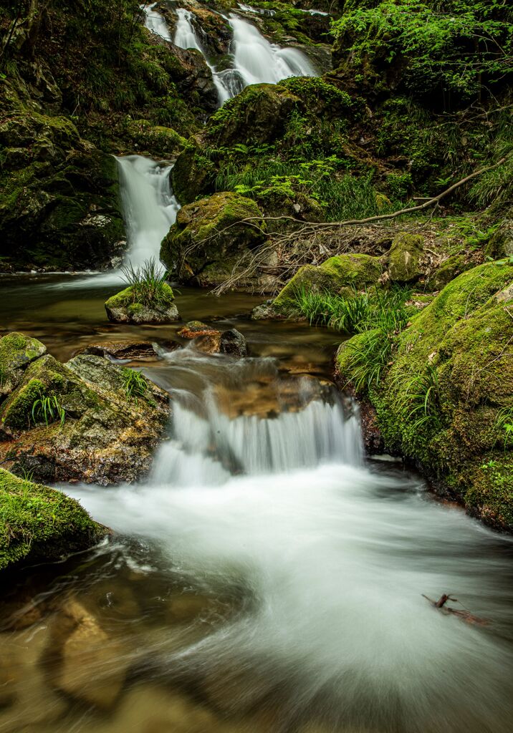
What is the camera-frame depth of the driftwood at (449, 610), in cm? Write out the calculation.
Opposite edges: (423, 595), (487, 625)
Physical size across the line of sight ≈ 38.9 cm
Apparent size = sqrt((487 - 423)^2 + (625 - 595)^2) = 71 px
Focal length ≈ 450 px
Distance = focal length * physical size / apparent size = 450 * 38.9 / 71 = 246.5 cm
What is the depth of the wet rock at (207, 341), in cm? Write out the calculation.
Opposite edges: (193, 341), (220, 341)
Physical size across the line of sight ≈ 34.3 cm
Apparent size = 220 - 193 = 27 px
Distance = focal length * physical size / apparent size = 450 * 34.3 / 27 = 571.7 cm
